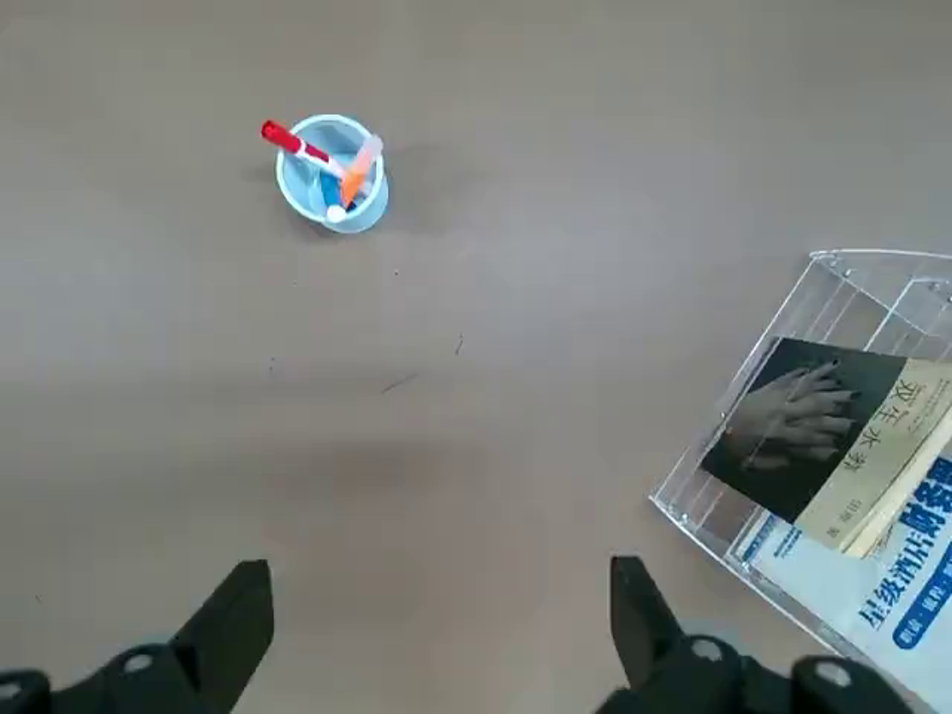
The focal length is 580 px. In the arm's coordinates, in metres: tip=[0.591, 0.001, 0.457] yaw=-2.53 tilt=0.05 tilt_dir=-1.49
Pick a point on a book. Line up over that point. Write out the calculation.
Book: pixel (835, 432)
Where the gripper would land: (460, 381)
Offset right in the image ≈ 0.314 m
Offset up in the image ≈ -0.032 m
Image right, in the arm's axes = (cos(yaw), sin(yaw)) = (cos(-2.53), sin(-2.53)) = (-0.819, -0.574)
Image up, in the arm's axes = (-sin(yaw), cos(yaw)) = (0.574, -0.819)
Move = offset right × image right + offset up × image up = 0.314 × (-0.819, -0.574) + (-0.032) × (0.574, -0.819) = (-0.276, -0.154) m
Target = tip + move = (0.591, 0.001) + (-0.276, -0.154) = (0.315, -0.153) m
Distance to move = √((-0.276)² + (-0.154)²) = 0.316 m
Lined up before the move (within 0.02 m)? 0.316 ≥ 0.02, so no
